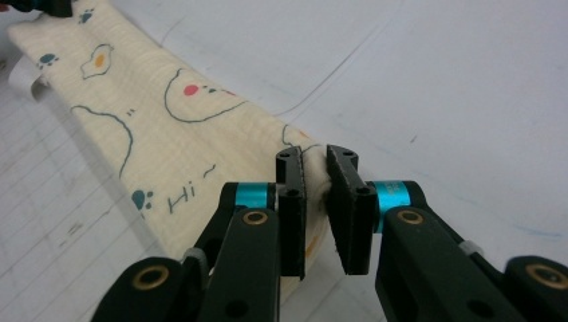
Operator: Give me the depth of the cloth at (166, 134). I need it in cm. Round it. Digits only.
Robot: 16
Operator: i need the depth for the spot at pixel (97, 83)
I need it in cm. Round it. Digits only.
Robot: 20
Operator: Is the spot at pixel (281, 189) or is the spot at pixel (204, 62) the farther one from the camera?
Robot: spot at pixel (204, 62)
